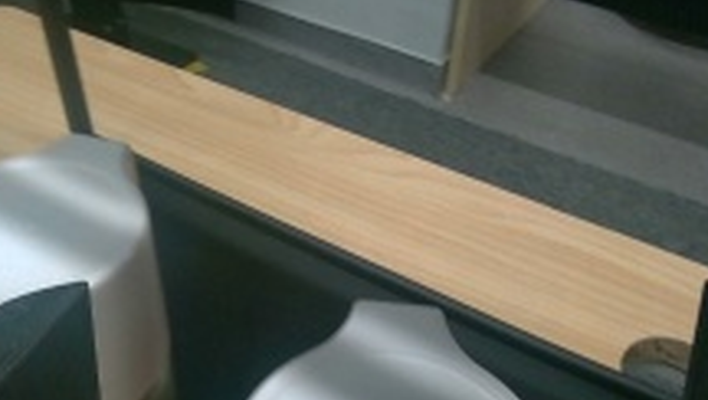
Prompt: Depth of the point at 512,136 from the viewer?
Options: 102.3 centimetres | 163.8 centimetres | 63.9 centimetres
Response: 163.8 centimetres

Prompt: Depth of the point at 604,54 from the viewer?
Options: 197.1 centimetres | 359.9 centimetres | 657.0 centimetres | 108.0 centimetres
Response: 197.1 centimetres

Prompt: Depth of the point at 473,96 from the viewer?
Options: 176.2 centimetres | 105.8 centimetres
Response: 176.2 centimetres

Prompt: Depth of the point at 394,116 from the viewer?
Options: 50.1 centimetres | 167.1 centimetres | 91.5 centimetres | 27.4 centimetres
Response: 167.1 centimetres

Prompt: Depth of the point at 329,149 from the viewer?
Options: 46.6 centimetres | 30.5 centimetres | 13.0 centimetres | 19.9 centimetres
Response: 46.6 centimetres

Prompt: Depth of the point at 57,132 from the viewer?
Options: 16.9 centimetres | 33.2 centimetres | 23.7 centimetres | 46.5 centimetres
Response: 46.5 centimetres

